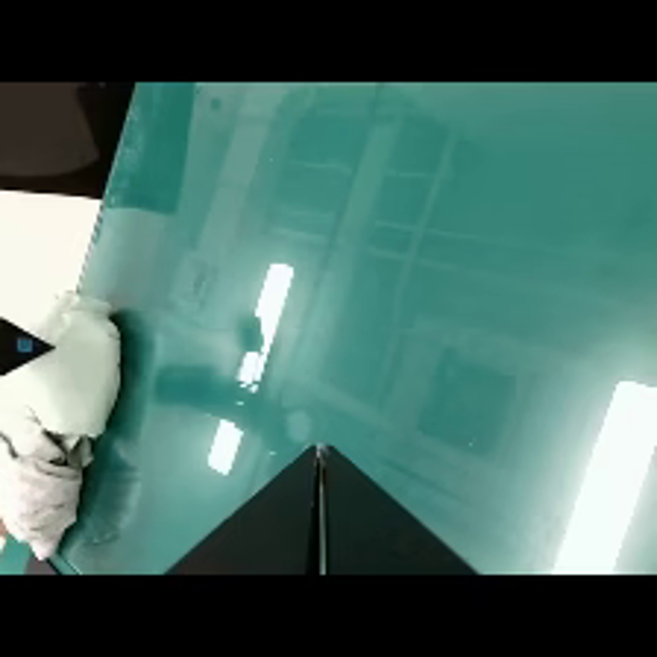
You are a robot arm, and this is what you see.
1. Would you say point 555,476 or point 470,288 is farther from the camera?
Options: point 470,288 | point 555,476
point 470,288
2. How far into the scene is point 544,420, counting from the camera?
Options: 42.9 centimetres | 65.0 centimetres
42.9 centimetres
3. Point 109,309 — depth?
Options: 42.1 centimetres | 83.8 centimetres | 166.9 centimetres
83.8 centimetres
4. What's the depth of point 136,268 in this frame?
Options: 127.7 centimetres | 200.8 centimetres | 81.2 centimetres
81.2 centimetres
